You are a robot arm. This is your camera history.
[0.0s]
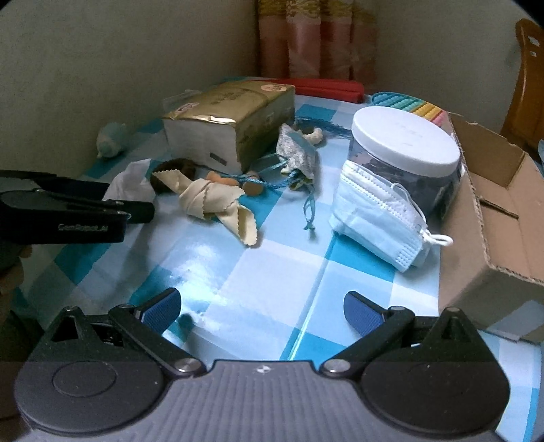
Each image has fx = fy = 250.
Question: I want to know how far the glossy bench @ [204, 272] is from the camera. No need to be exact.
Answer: 17 cm

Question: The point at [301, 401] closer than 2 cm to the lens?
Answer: No

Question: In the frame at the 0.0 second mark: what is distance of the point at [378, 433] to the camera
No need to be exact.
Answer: 4 cm

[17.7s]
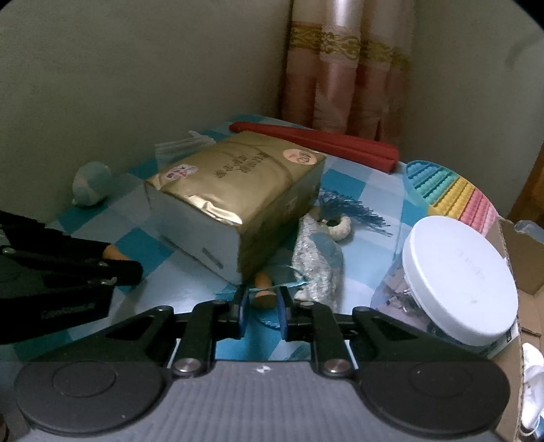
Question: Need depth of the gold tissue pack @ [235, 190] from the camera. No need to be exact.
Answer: 16 cm

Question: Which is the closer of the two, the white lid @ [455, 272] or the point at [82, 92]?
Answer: The white lid @ [455, 272]

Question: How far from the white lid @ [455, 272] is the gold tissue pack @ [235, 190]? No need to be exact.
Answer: 15 cm

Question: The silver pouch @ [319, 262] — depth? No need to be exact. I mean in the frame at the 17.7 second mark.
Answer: 17 cm

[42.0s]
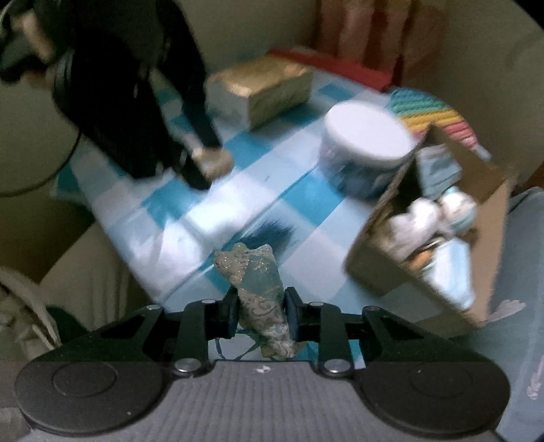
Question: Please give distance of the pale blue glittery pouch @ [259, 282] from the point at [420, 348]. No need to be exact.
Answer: 9 cm

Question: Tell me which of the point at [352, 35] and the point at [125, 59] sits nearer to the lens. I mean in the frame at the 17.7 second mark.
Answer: The point at [125, 59]

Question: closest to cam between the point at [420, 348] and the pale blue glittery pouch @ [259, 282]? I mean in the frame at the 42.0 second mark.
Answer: The point at [420, 348]

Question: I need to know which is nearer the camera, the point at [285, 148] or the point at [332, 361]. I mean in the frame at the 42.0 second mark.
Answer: The point at [332, 361]

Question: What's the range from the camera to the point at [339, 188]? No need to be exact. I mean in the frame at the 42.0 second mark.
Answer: 27 cm

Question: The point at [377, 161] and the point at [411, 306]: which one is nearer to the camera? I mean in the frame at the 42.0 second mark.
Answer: The point at [411, 306]

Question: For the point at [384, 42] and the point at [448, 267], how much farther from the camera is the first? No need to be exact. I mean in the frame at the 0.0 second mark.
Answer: 58 cm

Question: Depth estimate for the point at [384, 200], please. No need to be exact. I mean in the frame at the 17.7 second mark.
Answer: 28 cm

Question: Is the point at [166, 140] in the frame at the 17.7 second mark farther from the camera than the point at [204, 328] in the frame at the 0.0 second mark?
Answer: Yes

